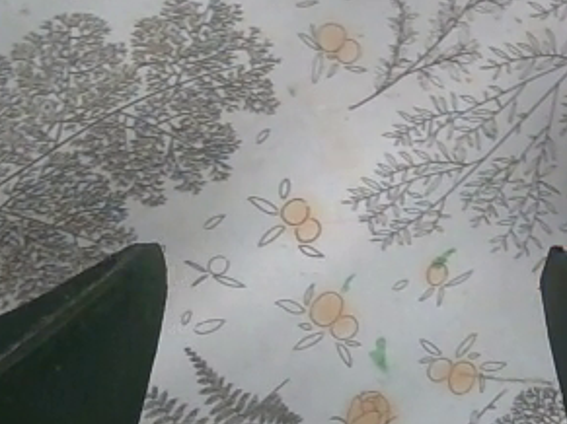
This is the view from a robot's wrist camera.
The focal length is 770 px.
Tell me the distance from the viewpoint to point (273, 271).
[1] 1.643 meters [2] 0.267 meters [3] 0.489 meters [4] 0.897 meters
2
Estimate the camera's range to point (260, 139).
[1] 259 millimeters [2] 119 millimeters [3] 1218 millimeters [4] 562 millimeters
1
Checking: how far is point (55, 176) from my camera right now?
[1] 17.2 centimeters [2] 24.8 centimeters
2
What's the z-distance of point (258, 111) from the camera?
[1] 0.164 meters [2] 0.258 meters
2
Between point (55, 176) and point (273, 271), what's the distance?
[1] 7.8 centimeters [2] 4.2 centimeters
1
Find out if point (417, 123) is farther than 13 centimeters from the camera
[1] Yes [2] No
1
